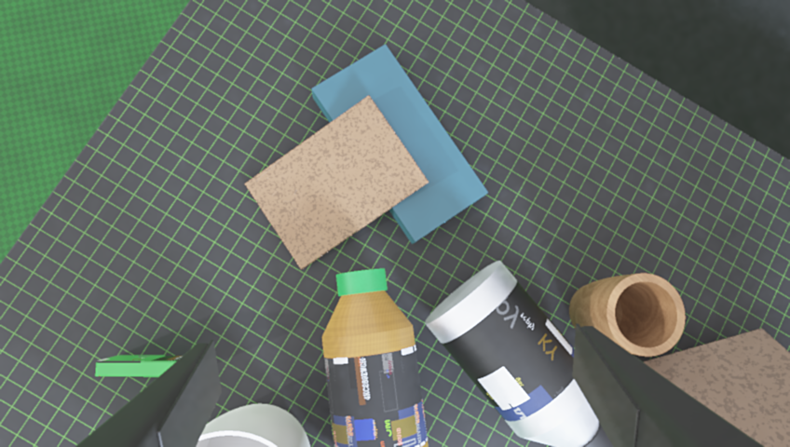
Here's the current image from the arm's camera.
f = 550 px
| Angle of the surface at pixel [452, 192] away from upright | 90 deg |
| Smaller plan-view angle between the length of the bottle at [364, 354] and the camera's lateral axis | 83 deg |
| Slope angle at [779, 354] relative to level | 50 deg |
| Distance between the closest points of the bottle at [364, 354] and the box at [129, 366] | 0.08 meters |
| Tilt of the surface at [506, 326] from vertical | 87 deg |
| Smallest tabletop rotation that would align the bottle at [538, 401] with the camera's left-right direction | 50 deg |
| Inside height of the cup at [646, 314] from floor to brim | 0.06 meters |
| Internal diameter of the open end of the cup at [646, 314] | 0.04 meters |
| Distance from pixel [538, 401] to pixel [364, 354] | 0.10 meters |
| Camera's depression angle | 81 deg |
